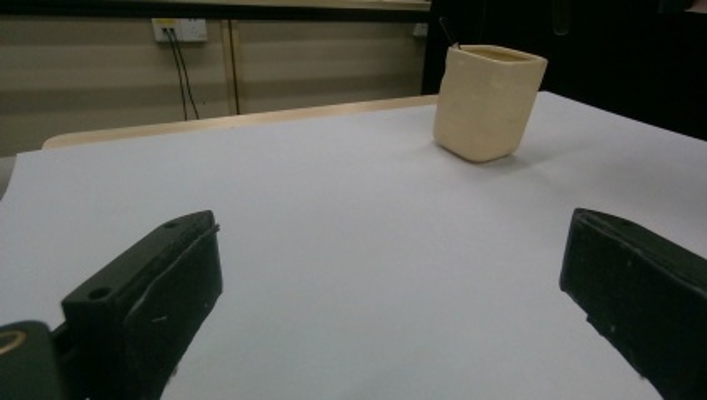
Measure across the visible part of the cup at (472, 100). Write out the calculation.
Physical size ≈ 9.9 cm
Edge pixels: (438, 92), (529, 115)
Apparent size = √((529 - 438)² + (115 - 92)²) = 94 px
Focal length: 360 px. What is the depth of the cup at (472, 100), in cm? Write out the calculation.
Distance = focal length × physical size / apparent size = 360 × 9.9 / 94 = 37.9 cm
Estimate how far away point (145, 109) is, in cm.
130.9
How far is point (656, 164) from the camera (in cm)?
43.4
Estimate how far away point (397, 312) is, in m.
0.21
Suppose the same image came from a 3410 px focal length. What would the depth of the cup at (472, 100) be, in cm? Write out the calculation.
Distance = focal length × physical size / apparent size = 3410 × 9.9 / 94 = 359.1 cm
